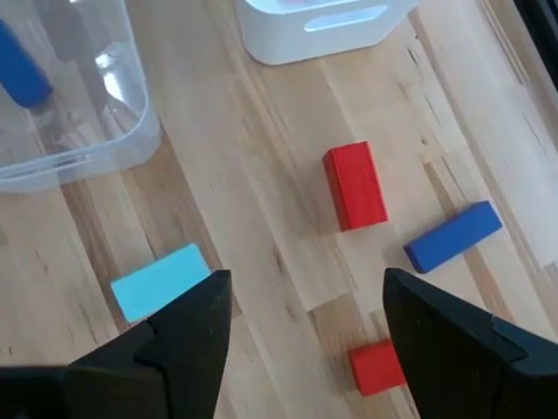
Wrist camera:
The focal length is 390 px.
Turn the picture a quarter turn counterclockwise: would the red block seen at (349, 166) be below or above the teal block seen at (154, 284)? -> above
If you reflected this image in a mirror held along its side edge, would the reflection show the teal block seen at (154, 284) to the left or right of the red block seen at (349, 166)? -> right
